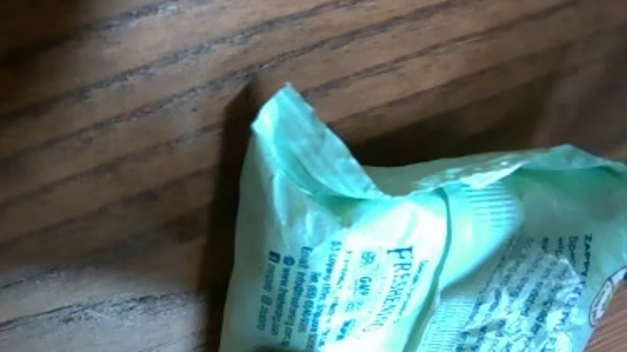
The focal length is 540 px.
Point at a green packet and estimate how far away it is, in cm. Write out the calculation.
Position in the image: (427, 272)
Edges: (233, 266), (602, 314)
Size in pixels = √((602 − 233)² + (314 − 266)²) = 372 px
Physical size ≈ 6.9 cm
Distance from the camera = focal length × physical size ÷ size in pixels = 540 × 6.9 ÷ 372 = 10.0 cm
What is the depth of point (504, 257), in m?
0.10
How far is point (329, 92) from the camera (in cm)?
9.0
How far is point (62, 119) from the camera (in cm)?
7.4
